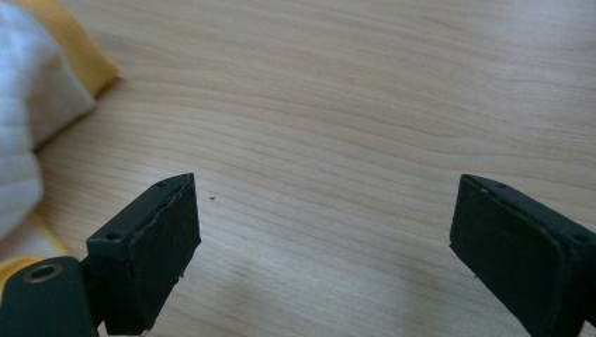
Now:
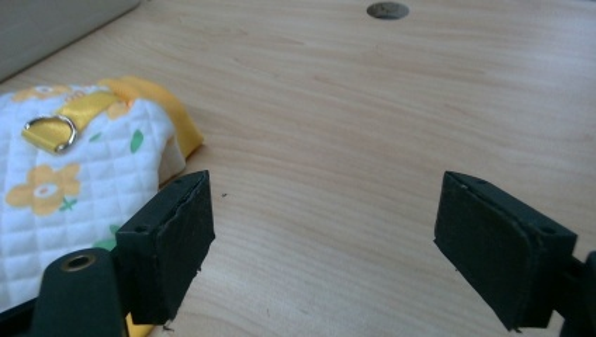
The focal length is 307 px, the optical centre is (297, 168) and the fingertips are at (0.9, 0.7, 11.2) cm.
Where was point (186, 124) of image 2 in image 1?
[83, 45]
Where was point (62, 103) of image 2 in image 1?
out of view
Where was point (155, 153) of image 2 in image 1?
[15, 74]
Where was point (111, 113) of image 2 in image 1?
out of view
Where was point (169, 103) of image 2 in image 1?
[49, 12]
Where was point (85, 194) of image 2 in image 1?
out of view
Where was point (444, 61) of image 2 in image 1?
out of view
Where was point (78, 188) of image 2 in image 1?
out of view
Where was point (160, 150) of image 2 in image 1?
[28, 71]
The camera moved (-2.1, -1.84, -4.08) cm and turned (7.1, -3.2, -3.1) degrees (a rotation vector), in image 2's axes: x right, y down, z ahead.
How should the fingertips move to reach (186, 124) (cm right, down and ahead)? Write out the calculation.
Match in image 1: (83, 45)
Lens distortion: small
With the camera's turn undone = (83, 45) rotated by (-7.1, 3.2, 3.1) degrees = (121, 81)
Disparity in x = 121 − 186 = -65 px
Pixels from centre = 121 − 297 = -176 px
Depth = (focal length × move right − pixels from centre × move ahead) / disparity = (307 × (-2.1) − (-176) × (-4.08)) / (-65) = (-644.7 − 718.08) / (-65) = -1362.78 / (-65) = 21.0 cm
Right of the camera = (x − centre x) × depth / focal length = (186 − 297) × 21.0 / 307 = -7.6 cm
Down from the camera = (y − centre y) × depth / focal length = (124 − 168) × 21.0 / 307 = -3.0 cm
Offset = (right, down, depth) − fingertips = (-7.6, -3.0, 21.0) − (0.9, 0.7, 11.2) = (-8.5, -3.7, 9.8) cm
Would the fingertips close on that exact spot? no
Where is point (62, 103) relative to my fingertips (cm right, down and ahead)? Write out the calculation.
Match in image 1: out of view, so can't triangulate
Depth ≈ 17.3 cm
Right of the camera ≈ -13.4 cm
Down from the camera ≈ -3.7 cm
Offset = (right, down, depth) − fingertips = (-13.4, -3.7, 17.3) − (0.9, 0.7, 11.2) = (-14.3, -4.4, 6.1) cm
Would the fingertips close on that exact spot? no
